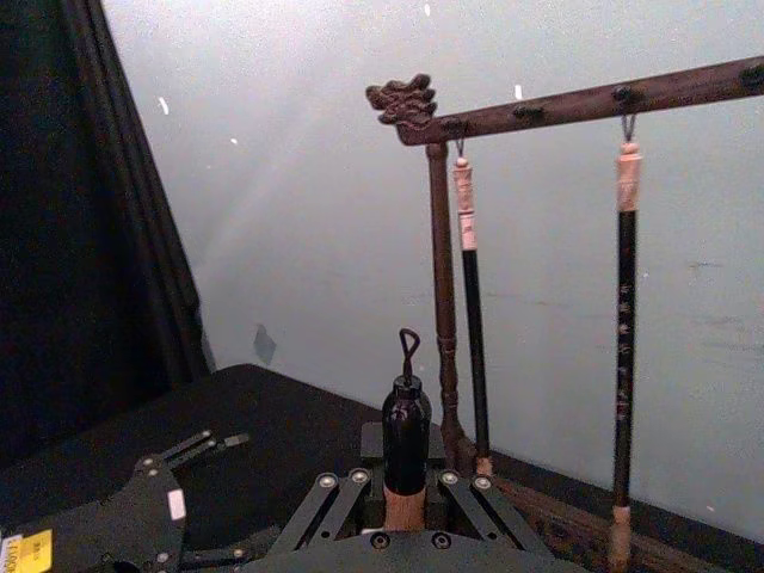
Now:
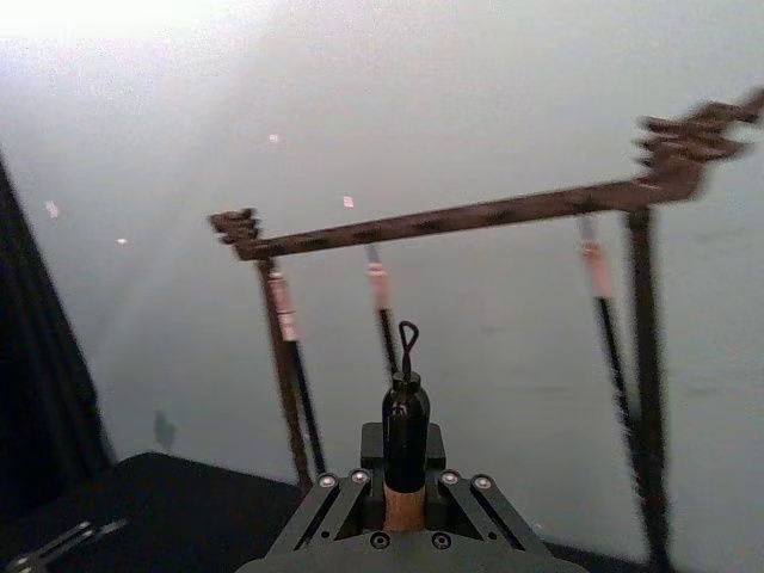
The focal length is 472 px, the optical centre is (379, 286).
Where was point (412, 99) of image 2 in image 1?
out of view
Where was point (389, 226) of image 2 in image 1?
[668, 84]
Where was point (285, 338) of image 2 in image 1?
[463, 246]
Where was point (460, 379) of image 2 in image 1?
[636, 323]
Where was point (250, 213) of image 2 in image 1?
[423, 80]
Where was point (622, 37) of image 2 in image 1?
out of view
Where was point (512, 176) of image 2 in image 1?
out of view
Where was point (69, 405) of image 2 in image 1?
[175, 310]
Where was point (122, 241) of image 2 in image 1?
[234, 142]
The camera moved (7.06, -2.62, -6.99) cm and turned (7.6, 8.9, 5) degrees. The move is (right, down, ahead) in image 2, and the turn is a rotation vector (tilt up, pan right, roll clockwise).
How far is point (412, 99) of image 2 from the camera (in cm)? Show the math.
In image 1: out of view, so can't triangulate
Depth ≈ 42.0 cm
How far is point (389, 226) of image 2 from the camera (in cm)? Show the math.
In image 1: (668, 84)
Lens distortion: small
Without the rotation = (668, 84) rotated by (-7.6, -8.9, -5) degrees = (551, 148)
Shift in x = 551 − 389 = 162 px
Pixels from centre = 551 − 379 = 172 px
Depth = (focal length × move right − pixels from centre × move ahead) / shift = (472 × 7.06 − 172 × (-6.99)) / 162 = (3332.32 − (-1202.28)) / 162 = 4534.6 / 162 = 28.0 cm
